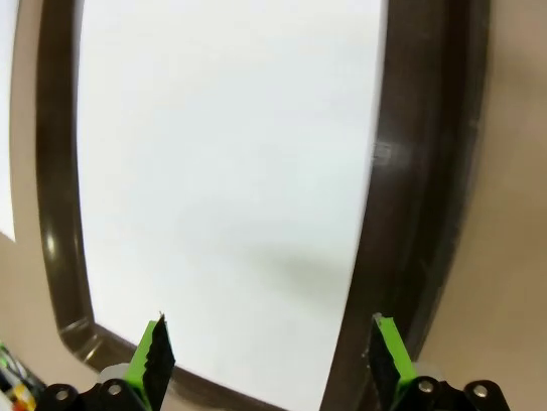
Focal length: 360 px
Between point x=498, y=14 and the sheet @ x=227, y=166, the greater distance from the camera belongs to the sheet @ x=227, y=166.
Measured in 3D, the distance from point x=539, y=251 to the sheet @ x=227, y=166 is 0.181 metres.
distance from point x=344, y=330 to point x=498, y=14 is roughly 0.192 metres
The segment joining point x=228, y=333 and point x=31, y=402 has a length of 0.877 metres.
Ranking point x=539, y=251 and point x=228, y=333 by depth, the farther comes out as point x=228, y=333.
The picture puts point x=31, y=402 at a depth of 0.707 metres.
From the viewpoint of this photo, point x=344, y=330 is 0.206 metres away.
